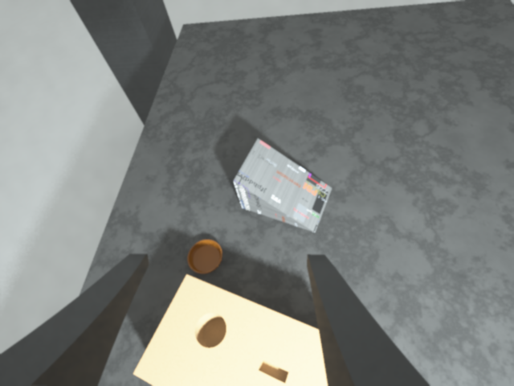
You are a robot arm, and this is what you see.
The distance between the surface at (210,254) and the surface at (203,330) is 0.121 meters.
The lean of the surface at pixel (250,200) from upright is 0 deg.
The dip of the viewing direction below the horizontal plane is 56 deg.
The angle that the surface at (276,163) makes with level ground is 32 deg.
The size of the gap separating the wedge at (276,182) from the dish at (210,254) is 0.075 meters.
